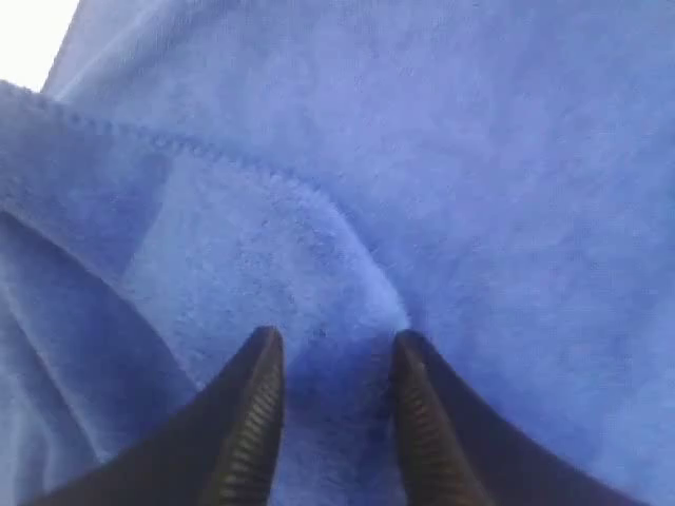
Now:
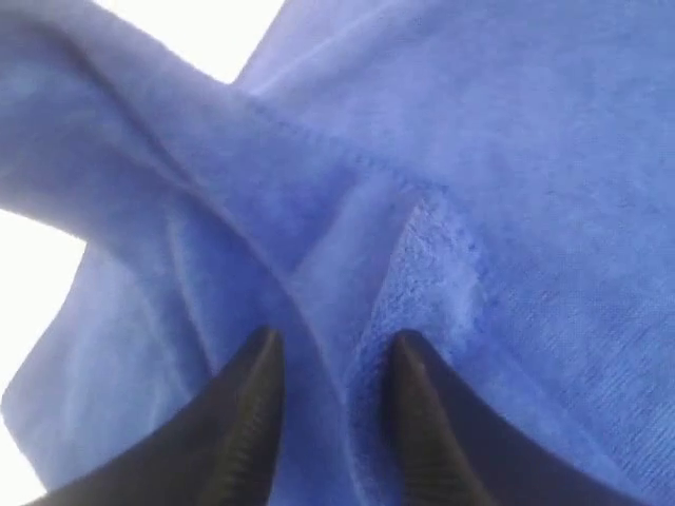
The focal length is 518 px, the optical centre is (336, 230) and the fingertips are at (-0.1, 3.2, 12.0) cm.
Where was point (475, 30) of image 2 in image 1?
[271, 13]
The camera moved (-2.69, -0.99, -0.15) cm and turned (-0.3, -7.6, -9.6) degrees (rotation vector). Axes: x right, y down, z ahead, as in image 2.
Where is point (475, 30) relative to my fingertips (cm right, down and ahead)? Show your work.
Same point in image 1: (271, 13)
Lens distortion: small
Corrected for the turn = (271, 13) rotated by (0.3, 7.6, 9.6) degrees = (377, 8)
Shift in x = 377 - 475 = -98 px
Pixels from centre = 377 - 336 = 41 px
Depth = (focal length * move right - pixels from centre * move ahead) / shift = (518 * (-2.69) - 41 * (-0.15)) / (-98) = (-1393.42 - (-6.15)) / (-98) = -1387.27 / (-98) = 14.2 cm
Right of the camera = (x - centre x) * depth / focal length = (475 - 336) * 14.2 / 518 = 3.8 cm
Down from the camera = (y - centre y) * depth / focal length = (30 - 230) * 14.2 / 518 = -5.5 cm
Offset = (right, down, depth) - fingertips = (3.8, -5.5, 14.2) - (-0.1, 3.2, 12.0) = (3.9, -8.7, 2.2) cm
Between the fingers? no
